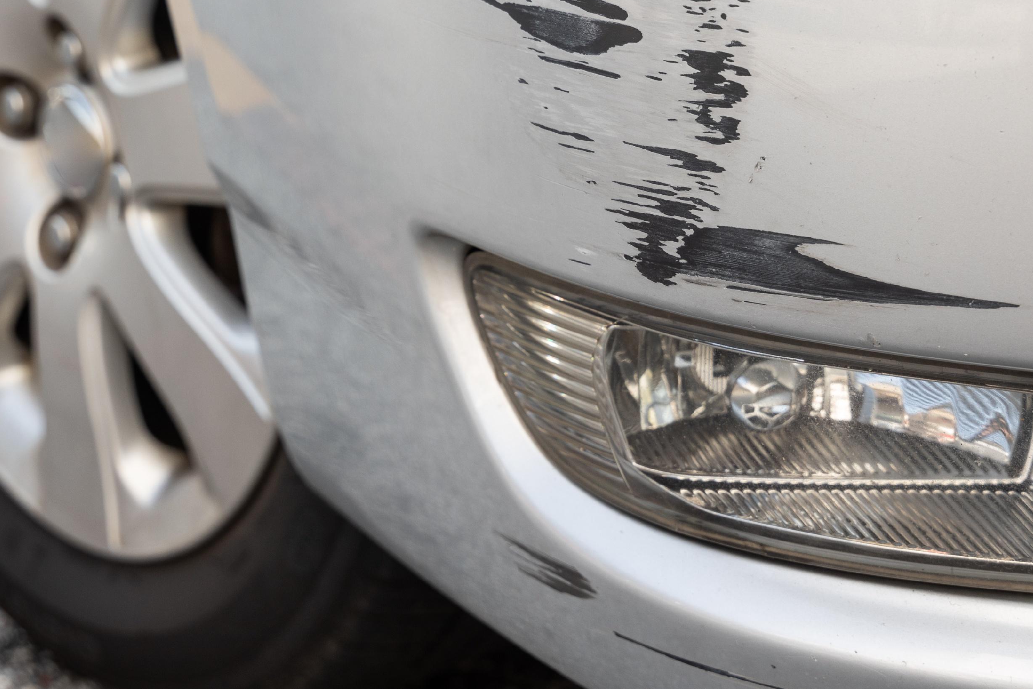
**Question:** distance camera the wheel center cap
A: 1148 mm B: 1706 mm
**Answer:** A

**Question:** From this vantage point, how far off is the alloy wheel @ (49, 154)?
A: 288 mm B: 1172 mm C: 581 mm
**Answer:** B

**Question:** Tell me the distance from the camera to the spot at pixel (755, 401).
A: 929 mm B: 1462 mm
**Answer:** A

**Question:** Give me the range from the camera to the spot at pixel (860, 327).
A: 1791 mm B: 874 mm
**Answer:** B

